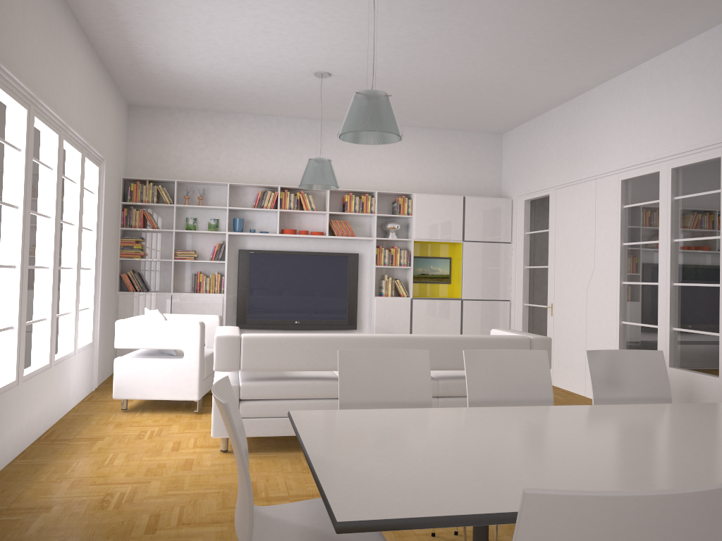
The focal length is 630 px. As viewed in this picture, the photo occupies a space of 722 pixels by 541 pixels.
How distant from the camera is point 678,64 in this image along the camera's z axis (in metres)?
5.75

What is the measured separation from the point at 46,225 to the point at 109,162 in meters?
2.40

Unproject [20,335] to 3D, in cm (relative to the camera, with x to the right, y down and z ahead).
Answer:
(-233, 54, 428)

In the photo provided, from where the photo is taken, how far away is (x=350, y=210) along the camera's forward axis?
340 inches

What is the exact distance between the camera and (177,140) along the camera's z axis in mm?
8470

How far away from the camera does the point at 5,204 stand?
4.04m

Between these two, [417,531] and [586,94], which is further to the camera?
[586,94]

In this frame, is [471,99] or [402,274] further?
[402,274]

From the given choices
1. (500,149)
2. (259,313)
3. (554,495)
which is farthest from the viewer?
(500,149)

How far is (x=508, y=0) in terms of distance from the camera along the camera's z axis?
16.2 feet

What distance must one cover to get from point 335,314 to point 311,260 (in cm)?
82

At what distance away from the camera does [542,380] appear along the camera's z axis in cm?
328

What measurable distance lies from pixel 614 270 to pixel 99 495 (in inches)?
209

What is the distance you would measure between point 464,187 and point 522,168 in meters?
0.93

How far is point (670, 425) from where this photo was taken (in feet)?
8.36

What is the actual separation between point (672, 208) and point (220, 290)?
5.41 meters

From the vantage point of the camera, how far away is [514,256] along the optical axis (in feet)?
29.3

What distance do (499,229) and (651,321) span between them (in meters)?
3.20

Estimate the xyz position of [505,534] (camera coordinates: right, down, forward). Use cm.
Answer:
(73, 141, 319)

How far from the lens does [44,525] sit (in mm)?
3141

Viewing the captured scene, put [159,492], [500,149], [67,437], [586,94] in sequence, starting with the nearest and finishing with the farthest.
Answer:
[159,492], [67,437], [586,94], [500,149]

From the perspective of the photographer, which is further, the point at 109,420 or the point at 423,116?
the point at 423,116

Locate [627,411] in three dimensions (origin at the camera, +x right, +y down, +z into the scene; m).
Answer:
(1.20, 0.69, 2.81)
